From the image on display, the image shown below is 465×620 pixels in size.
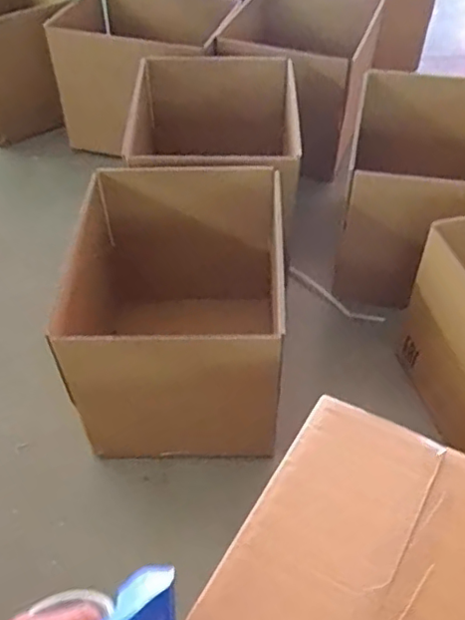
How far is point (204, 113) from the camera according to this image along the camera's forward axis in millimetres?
1368

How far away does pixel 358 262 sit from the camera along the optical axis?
122.9 cm

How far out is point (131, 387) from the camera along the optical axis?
2.863 ft

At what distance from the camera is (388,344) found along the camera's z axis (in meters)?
1.148

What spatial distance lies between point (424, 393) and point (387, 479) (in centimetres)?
48.9

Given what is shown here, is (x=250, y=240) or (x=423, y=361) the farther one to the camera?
(x=250, y=240)

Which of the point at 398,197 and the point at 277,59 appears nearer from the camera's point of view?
the point at 398,197

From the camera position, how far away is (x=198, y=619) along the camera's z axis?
1.829 ft

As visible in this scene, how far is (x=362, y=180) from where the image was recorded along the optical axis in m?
1.095

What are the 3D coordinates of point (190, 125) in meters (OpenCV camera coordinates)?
(-0.091, -0.400, 1.369)

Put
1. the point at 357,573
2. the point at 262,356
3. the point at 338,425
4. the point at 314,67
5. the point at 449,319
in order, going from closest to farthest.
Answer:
the point at 357,573, the point at 338,425, the point at 262,356, the point at 449,319, the point at 314,67

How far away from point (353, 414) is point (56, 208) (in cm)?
87.3

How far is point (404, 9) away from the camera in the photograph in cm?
166.3

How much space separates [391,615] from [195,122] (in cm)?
110.3

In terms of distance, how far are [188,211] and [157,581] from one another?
74.9cm

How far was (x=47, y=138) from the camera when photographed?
1.523 m

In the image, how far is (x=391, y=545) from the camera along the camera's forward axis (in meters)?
0.601

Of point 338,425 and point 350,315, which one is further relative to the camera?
point 350,315

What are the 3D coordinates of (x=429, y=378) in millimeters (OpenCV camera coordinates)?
(363, 127, 1090)

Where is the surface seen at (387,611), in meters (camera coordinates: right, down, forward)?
(0.153, 0.296, 0.558)

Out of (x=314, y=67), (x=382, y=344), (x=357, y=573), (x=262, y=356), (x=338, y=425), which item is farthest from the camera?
(x=314, y=67)

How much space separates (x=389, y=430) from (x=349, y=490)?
97mm

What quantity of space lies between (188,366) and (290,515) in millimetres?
276
